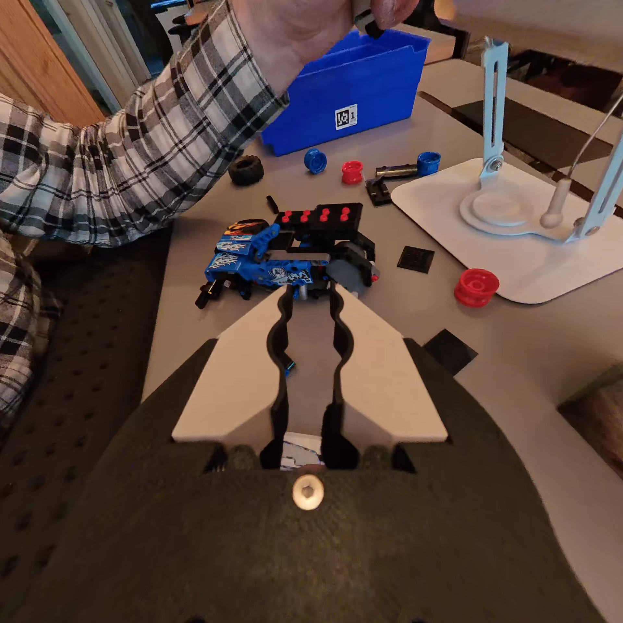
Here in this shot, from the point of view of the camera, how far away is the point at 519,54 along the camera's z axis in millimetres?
2176

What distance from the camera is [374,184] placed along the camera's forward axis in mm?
367

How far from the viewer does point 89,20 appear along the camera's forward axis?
3259 millimetres

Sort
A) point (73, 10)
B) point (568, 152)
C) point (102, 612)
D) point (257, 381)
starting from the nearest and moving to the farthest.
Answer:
point (102, 612)
point (257, 381)
point (568, 152)
point (73, 10)

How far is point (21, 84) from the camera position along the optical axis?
18.53 inches

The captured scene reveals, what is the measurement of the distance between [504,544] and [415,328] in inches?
7.96

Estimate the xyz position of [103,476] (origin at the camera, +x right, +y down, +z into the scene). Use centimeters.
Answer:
(-4.4, 3.5, 5.5)

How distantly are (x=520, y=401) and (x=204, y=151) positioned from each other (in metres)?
0.364

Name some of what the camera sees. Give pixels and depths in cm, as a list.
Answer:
- smooth grey table (506,388): 19.5 cm
- white flat-based booklet stand (525,256): 25.9 cm
- half-built blue-and-black lego truck (286,256): 22.5 cm

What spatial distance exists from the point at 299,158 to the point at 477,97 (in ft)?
1.214

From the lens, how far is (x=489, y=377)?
0.659 ft

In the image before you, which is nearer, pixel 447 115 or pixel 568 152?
pixel 568 152

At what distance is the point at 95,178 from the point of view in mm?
307

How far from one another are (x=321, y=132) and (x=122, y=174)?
32.6cm

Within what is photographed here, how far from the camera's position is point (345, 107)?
17.33 inches

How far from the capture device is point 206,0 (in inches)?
71.67

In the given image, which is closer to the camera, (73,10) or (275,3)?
(275,3)

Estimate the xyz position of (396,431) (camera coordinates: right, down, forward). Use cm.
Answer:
(2.1, 2.9, 6.4)
